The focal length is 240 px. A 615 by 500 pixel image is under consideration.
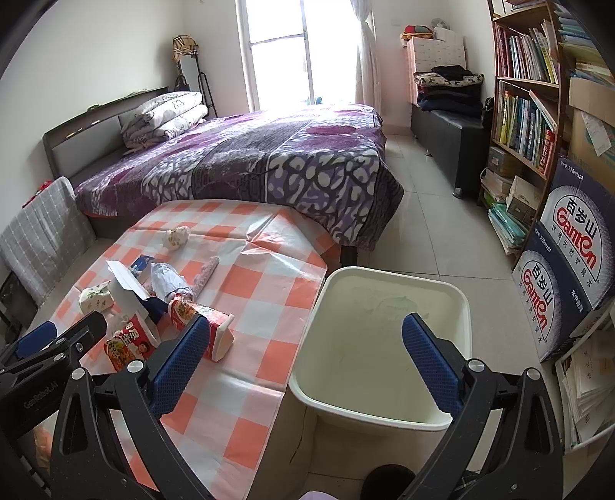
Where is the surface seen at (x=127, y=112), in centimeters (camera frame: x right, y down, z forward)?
(-163.0, -125.2, 138.6)

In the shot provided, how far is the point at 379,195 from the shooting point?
56.3cm

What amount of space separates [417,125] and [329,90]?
1059mm

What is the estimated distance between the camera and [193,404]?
0.218 metres

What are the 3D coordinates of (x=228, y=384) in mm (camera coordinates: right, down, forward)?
(-96, 160, 242)

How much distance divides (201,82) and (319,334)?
122.34 inches

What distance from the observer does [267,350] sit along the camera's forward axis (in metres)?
0.276

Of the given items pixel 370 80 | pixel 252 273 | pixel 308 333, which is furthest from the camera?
pixel 370 80

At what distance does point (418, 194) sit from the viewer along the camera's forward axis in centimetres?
110.1

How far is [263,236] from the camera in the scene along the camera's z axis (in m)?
0.463

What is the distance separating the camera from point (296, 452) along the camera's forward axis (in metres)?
0.261

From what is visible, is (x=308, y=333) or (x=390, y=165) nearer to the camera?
(x=308, y=333)

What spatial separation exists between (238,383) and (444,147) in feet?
4.682

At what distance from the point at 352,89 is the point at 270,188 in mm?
2168

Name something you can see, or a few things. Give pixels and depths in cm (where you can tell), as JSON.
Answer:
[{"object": "white bin", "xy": [384, 346], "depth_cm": 45.0}, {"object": "bookshelf", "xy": [527, 96]}]

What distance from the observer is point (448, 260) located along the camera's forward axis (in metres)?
0.724

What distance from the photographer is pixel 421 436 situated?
0.339 meters

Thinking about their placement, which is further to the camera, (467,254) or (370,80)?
(370,80)
